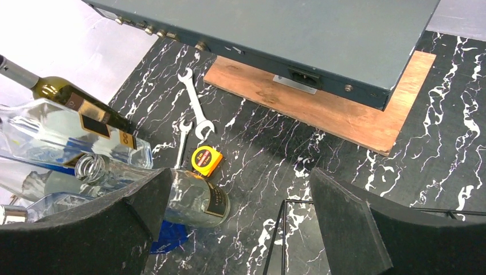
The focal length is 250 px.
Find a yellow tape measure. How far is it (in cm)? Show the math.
Position in the image: (206, 157)
Edge pixels: (194, 152), (216, 167)
Span in the image = √((216 - 194)² + (167 - 152)²) = 27 px
Actual span ≈ 5.9 cm
Depth = focal length × actual span / span in the image = 250 × 5.9 / 27 = 54.6 cm
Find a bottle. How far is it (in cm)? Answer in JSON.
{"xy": [53, 88], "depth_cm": 47.5}
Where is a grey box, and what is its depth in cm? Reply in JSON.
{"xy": [334, 44], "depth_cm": 20.0}
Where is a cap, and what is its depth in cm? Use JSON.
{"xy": [12, 213], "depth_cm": 23.9}
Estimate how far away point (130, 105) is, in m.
0.680
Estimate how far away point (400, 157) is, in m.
0.429
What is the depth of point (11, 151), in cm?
36.4
